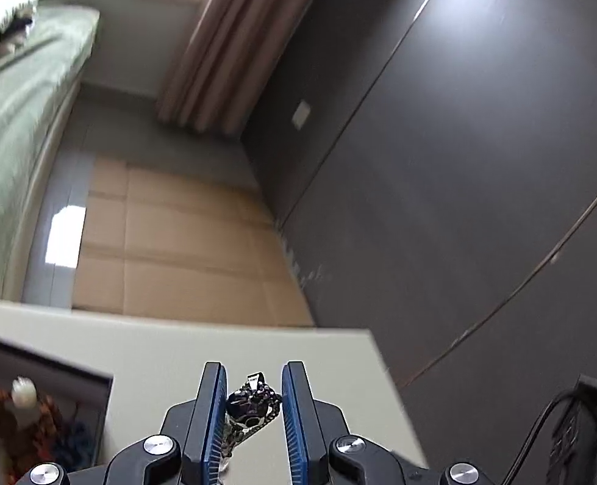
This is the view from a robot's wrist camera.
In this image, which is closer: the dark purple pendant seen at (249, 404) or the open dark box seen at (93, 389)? dark purple pendant
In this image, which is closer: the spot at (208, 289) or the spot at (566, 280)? spot at (566, 280)
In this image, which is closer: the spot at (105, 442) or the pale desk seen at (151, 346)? spot at (105, 442)
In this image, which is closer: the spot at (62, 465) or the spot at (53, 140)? spot at (62, 465)
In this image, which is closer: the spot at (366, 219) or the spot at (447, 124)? spot at (447, 124)
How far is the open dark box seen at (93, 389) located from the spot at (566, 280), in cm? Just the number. 70.6
